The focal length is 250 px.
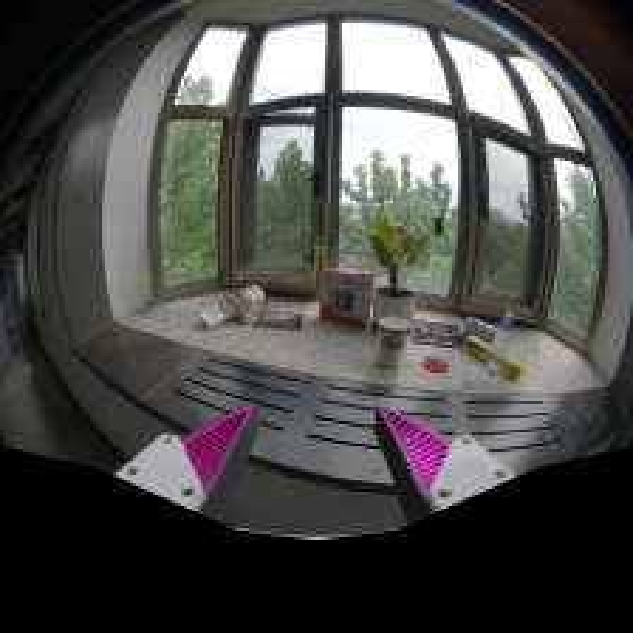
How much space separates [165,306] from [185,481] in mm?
1332

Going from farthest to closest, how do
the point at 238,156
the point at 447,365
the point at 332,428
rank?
the point at 238,156 → the point at 447,365 → the point at 332,428

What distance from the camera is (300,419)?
1.634 ft

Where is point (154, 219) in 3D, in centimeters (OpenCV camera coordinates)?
(-84.3, -50.0, 99.6)

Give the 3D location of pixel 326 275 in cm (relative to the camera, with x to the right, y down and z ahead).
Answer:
(3.7, -16.0, 97.6)

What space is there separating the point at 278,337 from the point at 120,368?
57.6cm

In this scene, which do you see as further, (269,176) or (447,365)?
(269,176)

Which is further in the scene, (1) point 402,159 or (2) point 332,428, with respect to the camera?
(1) point 402,159

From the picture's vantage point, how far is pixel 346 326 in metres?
0.983

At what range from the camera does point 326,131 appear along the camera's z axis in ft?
3.135

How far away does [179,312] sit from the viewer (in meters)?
1.069

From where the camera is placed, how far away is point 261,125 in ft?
3.538

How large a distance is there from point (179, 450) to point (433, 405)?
1.939 feet

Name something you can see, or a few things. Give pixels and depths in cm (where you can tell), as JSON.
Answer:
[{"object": "bay window", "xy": [346, 156]}, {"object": "slatted panel", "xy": [298, 416], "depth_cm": 50.6}, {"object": "pale stone sill", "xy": [326, 354], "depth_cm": 76.7}]

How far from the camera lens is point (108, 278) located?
0.842 m

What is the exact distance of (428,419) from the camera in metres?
0.490

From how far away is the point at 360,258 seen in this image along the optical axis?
124.7 cm

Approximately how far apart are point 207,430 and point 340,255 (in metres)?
1.239
